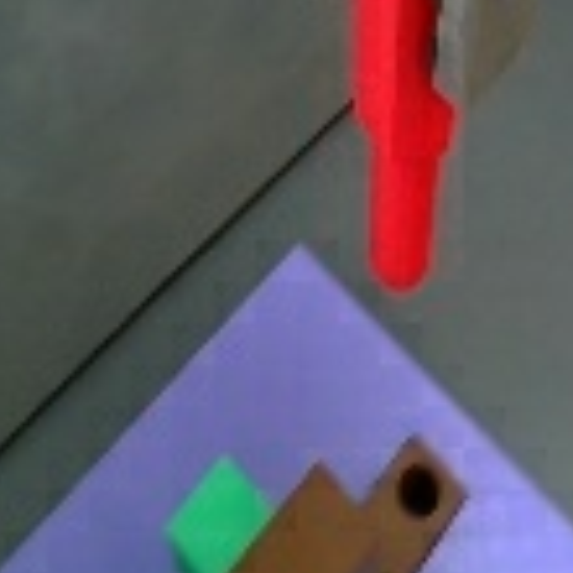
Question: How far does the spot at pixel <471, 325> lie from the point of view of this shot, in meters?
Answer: 0.473 meters

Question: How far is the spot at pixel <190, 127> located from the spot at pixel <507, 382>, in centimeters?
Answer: 21.7 centimeters

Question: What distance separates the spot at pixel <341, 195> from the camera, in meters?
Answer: 0.521 meters

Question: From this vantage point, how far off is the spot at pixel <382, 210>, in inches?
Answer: 7.1 inches

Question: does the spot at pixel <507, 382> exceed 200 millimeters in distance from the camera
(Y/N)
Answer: Y

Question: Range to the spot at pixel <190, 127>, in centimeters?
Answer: 49.3 centimeters

